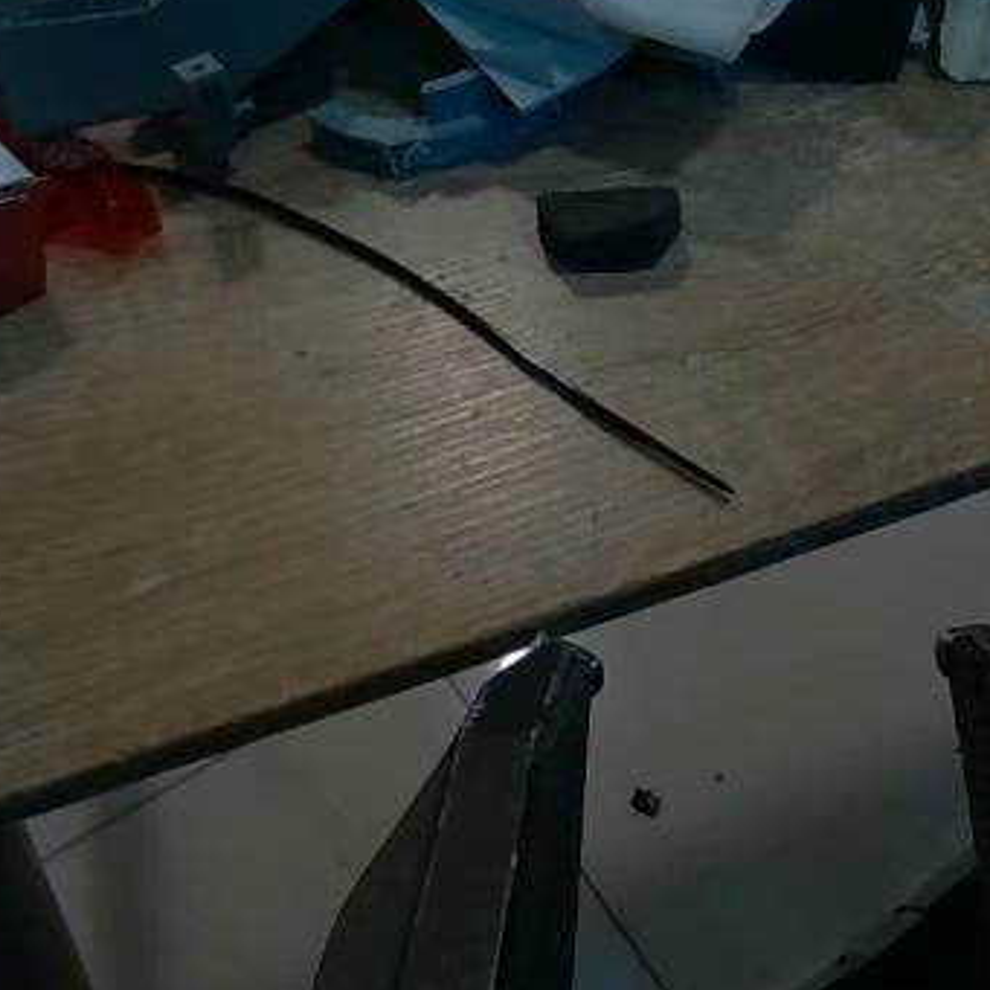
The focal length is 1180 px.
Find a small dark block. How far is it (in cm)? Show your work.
Pixel: (596, 230)
Edge pixels: (541, 235), (680, 226)
Size in pixels = √((680 − 541)² + (235 − 226)²) = 139 px
Actual size ≈ 3.3 cm
Depth = focal length × actual size ÷ size in pixels = 1180 × 3.3 ÷ 139 = 28.0 cm
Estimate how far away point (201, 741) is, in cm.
20.7
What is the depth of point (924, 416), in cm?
25.0
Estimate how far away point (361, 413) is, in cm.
25.4
